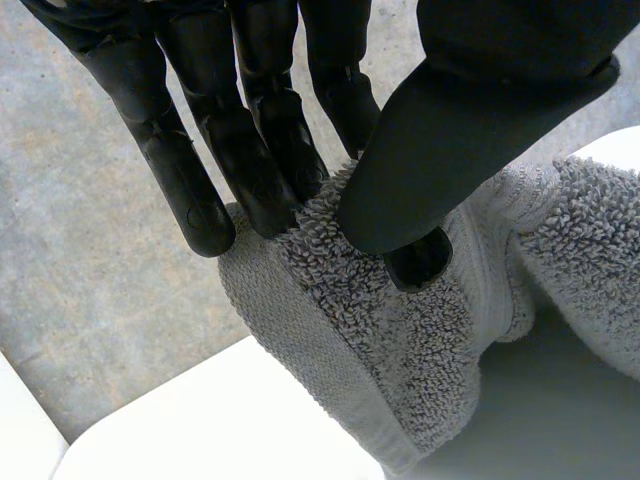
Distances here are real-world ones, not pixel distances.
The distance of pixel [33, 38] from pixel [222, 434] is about 57.7 centimeters.
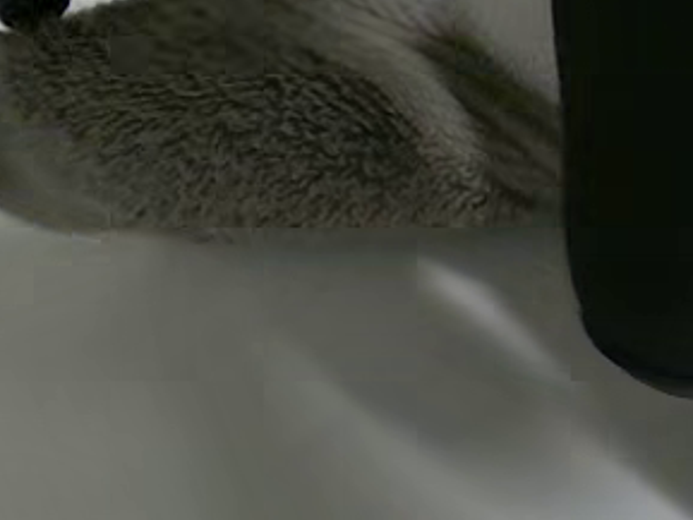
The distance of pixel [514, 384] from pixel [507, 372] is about 0.3 centimeters.
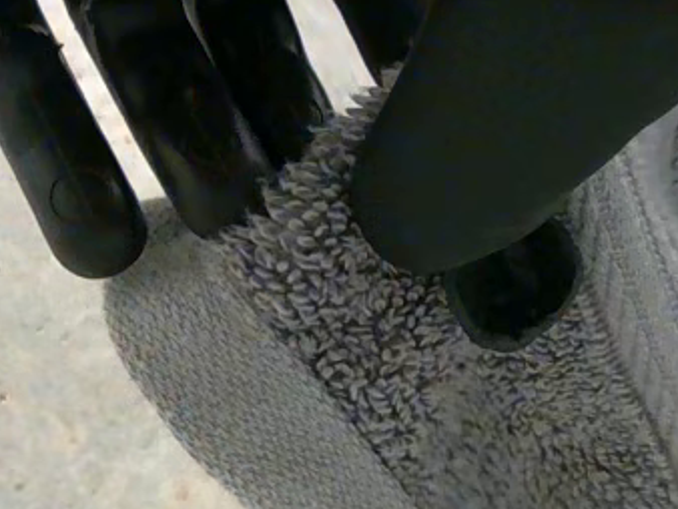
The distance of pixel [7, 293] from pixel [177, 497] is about 18.6 centimeters.
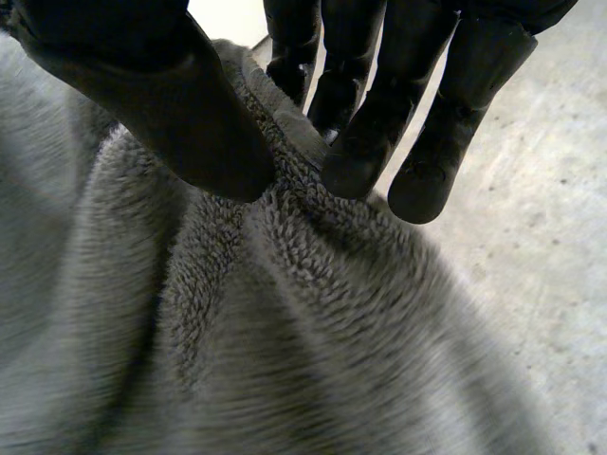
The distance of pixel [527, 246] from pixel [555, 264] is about 4.3 centimeters.
